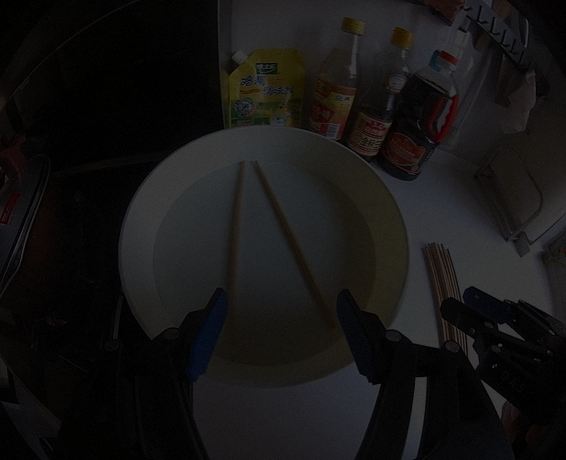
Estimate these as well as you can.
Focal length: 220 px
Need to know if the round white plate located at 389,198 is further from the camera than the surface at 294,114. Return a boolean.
False
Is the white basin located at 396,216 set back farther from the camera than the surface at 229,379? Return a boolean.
True
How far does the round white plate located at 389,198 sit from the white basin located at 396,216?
2.3 cm.
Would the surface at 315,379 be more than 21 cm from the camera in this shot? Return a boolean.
False
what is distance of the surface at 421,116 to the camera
25.6 cm.
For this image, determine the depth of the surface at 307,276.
22.3 cm.
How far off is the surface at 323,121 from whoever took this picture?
30.6 cm.
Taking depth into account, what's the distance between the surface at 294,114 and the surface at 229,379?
38.1 cm.
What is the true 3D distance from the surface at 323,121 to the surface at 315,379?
33.7 cm.
